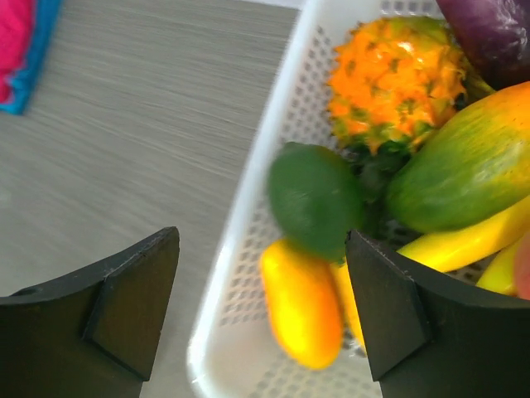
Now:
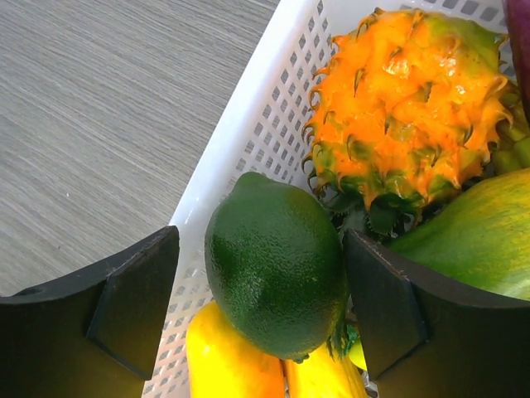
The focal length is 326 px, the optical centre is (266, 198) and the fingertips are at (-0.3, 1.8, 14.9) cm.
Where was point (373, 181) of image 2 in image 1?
[374, 134]
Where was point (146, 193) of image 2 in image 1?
[219, 189]
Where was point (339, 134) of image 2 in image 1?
[345, 108]
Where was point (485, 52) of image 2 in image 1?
[434, 33]
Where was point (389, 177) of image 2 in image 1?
[383, 128]
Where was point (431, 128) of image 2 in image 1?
[404, 89]
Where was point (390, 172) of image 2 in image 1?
[383, 125]
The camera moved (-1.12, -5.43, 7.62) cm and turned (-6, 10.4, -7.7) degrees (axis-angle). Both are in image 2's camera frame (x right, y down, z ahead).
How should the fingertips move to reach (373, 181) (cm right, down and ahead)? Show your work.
In image 1: (374, 134)
Lens distortion: small
Corrected for the turn = (374, 134) rotated by (6, -10.4, 7.7) degrees = (323, 112)
Parallax in y = 112 - 181 = -69 px
Pixels from centre = 112 - 198 = -86 px
Depth = (focal length * move down - pixels from centre * move ahead) / parallax = (326 * (-5.43) - (-86) * 7.62) / (-69) = (-1770.18 - (-655.32)) / (-69) = -1114.86 / (-69) = 16.2 cm
Right of the camera = (x - centre x) * depth / focal length = (373 - 266) * 16.2 / 326 = 5.3 cm
Down from the camera = (y - centre y) * depth / focal length = (181 - 198) * 16.2 / 326 = -0.8 cm
From the fingertips = (right, down, depth) - fingertips = (5.3, -0.8, 16.2) - (-0.3, 1.8, 14.9) = (5.6, -2.6, 1.3) cm
Would the fingertips close on that exact spot? no
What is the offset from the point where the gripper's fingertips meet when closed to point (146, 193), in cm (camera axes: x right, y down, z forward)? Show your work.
In image 1: (219, 189)
Lens distortion: small
Corrected for the turn = (219, 189) rotated by (6, -10.4, 7.7) degrees = (160, 143)
Parallax in y = 143 - 193 = -50 px
Pixels from centre = 143 - 198 = -55 px
Depth = (focal length * move down - pixels from centre * move ahead) / parallax = (326 * (-5.43) - (-55) * 7.62) / (-50) = (-1770.18 - (-419.1)) / (-50) = -1351.08 / (-50) = 27.0 cm
Right of the camera = (x - centre x) * depth / focal length = (146 - 266) * 27.0 / 326 = -9.9 cm
Down from the camera = (y - centre y) * depth / focal length = (193 - 198) * 27.0 / 326 = -0.4 cm
From the fingertips = (right, down, depth) - fingertips = (-9.9, -0.4, 27.0) - (-0.3, 1.8, 14.9) = (-9.6, -2.2, 12.1) cm
Would the fingertips close on that exact spot? no
